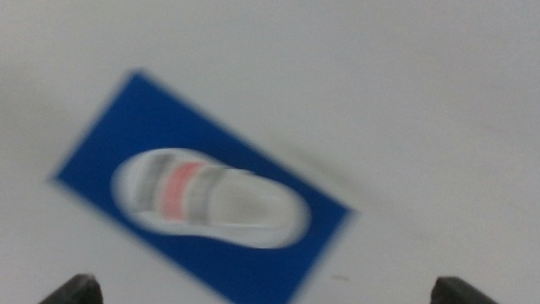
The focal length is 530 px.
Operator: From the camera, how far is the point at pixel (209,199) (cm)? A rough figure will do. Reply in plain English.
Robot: In this image, the depth of the point at pixel (209,199) is roughly 36 cm.
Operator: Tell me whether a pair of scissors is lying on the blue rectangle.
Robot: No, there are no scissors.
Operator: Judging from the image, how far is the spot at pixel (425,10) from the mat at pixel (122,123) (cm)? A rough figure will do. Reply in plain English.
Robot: The direct distance between the spot at pixel (425,10) and the mat at pixel (122,123) works out to 24 cm.
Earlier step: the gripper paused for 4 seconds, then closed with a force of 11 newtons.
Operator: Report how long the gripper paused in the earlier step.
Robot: The gripper paused for 4 seconds.
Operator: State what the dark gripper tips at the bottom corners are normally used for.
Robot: They are normally used for grasping and holding objects.
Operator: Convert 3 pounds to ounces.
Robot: 3 pounds is equal to 48 ounces.
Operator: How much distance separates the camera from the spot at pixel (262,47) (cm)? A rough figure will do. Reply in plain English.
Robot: In this image, the depth of the spot at pixel (262,47) is roughly 41 cm.
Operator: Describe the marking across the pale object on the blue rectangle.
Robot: A reddish band between two grey bands
